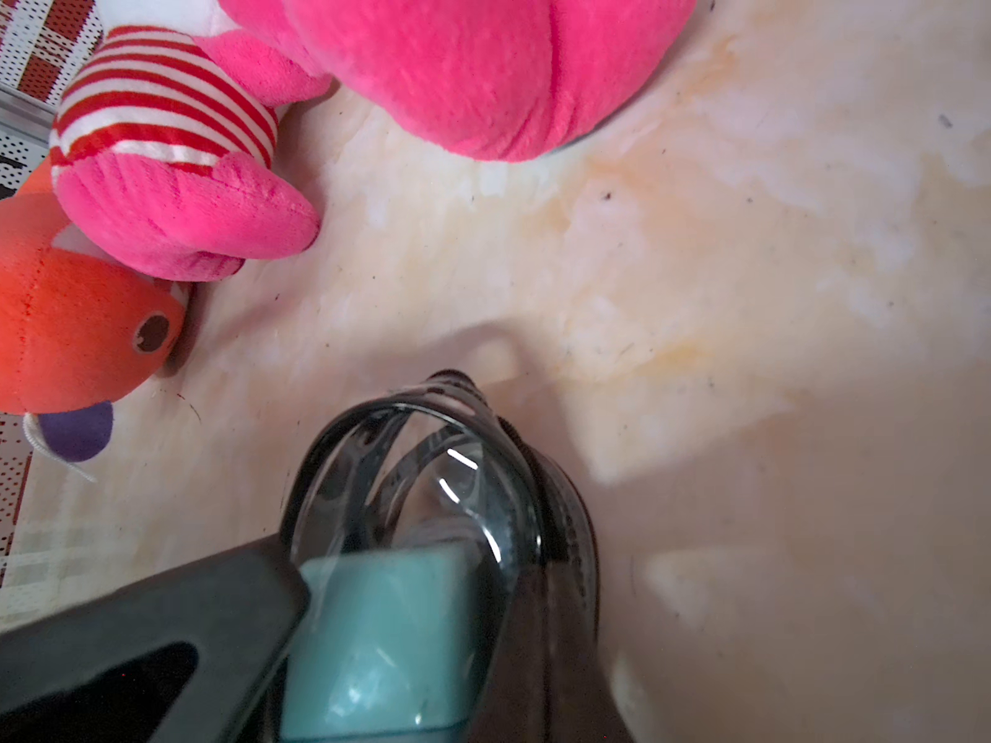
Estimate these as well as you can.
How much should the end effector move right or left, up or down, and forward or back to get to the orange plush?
left 0.229 m, then up 0.014 m, then forward 0.122 m
